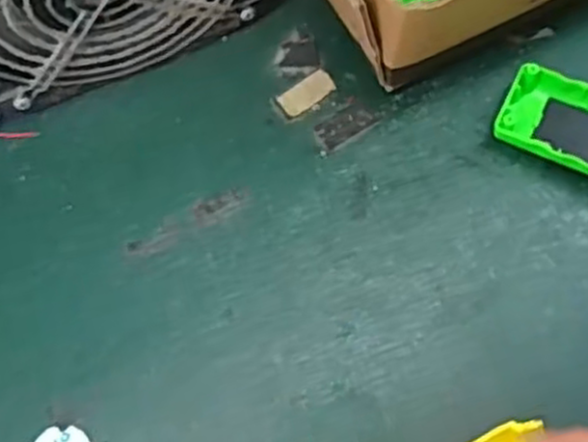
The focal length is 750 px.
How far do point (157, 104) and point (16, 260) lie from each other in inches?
4.11

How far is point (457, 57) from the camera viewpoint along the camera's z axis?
39.4 centimetres

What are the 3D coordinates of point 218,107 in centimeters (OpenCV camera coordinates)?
(-3.9, -5.9, 39.3)

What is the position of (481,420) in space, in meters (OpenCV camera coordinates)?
(0.081, 0.086, 0.330)

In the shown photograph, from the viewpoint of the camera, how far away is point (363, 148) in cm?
37.7

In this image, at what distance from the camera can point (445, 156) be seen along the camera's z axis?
372mm

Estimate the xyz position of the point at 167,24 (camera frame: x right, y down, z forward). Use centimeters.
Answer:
(-6.2, -9.6, 36.7)

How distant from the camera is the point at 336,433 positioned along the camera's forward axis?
334mm

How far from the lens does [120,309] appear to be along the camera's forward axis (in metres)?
0.36

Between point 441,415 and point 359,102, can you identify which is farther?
point 359,102

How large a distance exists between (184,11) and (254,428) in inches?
7.80

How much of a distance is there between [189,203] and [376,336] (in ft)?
0.37

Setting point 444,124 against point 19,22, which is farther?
point 444,124

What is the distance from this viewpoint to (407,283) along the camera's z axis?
0.35 meters

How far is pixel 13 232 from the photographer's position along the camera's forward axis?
0.37 metres

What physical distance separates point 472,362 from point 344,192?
10.0cm

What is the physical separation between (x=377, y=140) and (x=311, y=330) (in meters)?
0.10

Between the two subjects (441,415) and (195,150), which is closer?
(441,415)

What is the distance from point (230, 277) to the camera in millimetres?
362

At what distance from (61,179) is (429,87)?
7.63 inches

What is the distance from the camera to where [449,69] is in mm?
391
